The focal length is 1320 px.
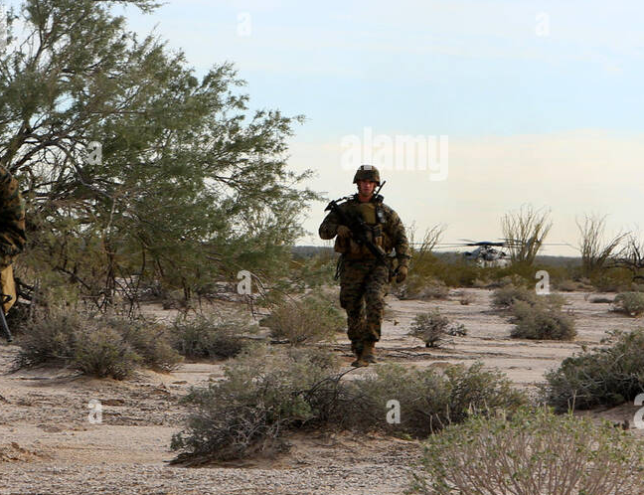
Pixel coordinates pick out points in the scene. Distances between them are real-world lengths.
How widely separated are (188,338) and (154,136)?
2.36 m

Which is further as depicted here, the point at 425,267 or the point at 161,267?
the point at 425,267

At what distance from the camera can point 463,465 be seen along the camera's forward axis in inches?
212

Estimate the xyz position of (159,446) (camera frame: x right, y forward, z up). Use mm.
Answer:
(-1098, 9111, -1349)

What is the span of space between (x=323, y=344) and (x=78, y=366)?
4773mm

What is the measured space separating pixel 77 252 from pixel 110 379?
2659mm

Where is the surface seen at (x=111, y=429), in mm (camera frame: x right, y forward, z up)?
(-1546, 9926, -1342)

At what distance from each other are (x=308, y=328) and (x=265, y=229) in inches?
55.8

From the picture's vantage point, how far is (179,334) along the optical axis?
15.5 meters

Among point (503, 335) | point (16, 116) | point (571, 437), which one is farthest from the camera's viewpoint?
point (503, 335)

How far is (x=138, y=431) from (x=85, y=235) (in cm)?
544

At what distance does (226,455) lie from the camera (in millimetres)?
8116

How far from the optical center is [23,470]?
25.4 feet

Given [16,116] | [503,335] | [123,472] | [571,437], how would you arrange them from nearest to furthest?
[571,437], [123,472], [16,116], [503,335]

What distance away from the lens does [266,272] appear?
1610cm

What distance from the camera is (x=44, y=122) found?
14878mm

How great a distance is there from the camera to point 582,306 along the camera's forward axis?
28.6 meters

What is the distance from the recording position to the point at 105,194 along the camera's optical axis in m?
15.0

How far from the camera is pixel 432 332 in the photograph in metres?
17.2

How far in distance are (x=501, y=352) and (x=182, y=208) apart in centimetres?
469

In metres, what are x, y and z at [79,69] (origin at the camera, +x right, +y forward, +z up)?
(-2.81, 15.44, 2.07)

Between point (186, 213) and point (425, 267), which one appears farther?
point (425, 267)
